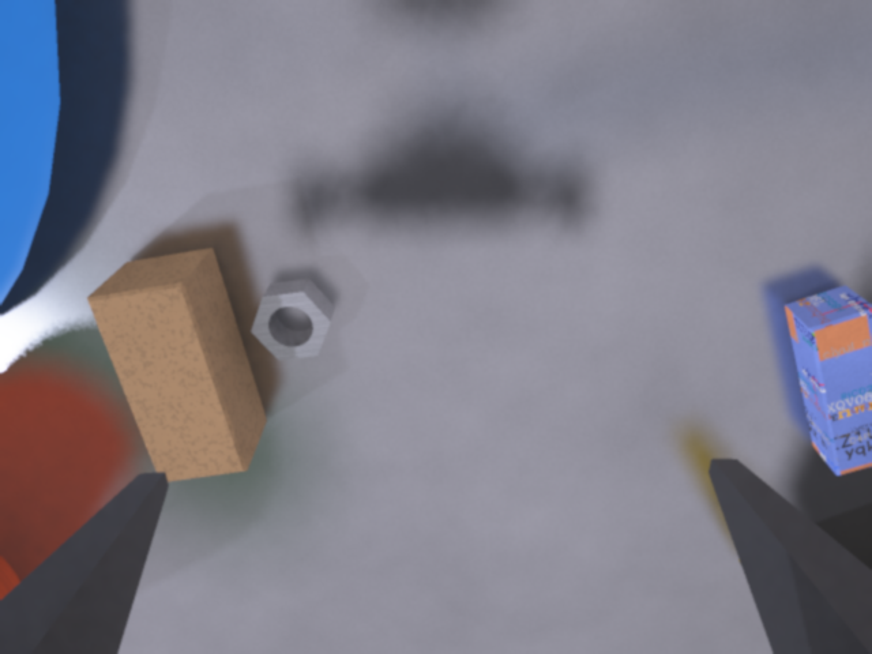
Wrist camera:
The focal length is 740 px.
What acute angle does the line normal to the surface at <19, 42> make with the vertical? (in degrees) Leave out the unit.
21
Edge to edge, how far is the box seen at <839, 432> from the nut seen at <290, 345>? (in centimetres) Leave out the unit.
12.7
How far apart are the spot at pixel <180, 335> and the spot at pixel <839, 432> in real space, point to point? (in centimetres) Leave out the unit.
18.0
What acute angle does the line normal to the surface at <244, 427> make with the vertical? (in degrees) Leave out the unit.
90
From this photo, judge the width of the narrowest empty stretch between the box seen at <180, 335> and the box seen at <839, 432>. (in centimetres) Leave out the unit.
15.4
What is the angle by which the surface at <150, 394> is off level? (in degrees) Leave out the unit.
0
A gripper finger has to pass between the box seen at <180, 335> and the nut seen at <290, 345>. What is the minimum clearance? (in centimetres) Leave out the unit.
0.7
